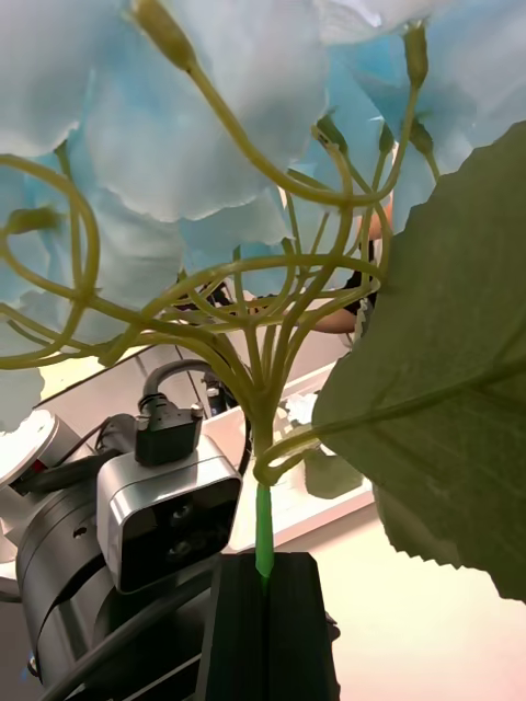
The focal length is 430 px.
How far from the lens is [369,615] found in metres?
0.45

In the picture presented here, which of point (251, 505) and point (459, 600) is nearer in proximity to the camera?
point (459, 600)

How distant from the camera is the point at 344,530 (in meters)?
0.57

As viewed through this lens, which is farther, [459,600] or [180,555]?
[459,600]

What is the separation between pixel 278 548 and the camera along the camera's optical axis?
583 millimetres

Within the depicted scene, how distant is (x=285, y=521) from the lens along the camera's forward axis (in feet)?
2.01

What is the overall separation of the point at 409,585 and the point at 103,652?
0.42 m

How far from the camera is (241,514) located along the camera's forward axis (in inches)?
26.22

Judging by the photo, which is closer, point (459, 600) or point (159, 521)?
point (159, 521)

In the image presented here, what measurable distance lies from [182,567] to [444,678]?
354 millimetres

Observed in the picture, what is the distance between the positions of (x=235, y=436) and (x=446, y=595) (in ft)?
1.49

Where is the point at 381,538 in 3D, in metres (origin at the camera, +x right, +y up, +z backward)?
(0.156, -0.234, -0.536)

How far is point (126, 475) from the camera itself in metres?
0.13

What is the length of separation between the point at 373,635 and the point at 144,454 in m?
0.42

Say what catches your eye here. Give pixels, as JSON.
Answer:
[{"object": "blue flower", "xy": [164, 133]}]

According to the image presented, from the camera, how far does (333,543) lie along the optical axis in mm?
559

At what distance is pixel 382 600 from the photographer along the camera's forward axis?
46.0 cm

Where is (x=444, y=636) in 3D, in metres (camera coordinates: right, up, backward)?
(0.176, -0.269, -0.401)
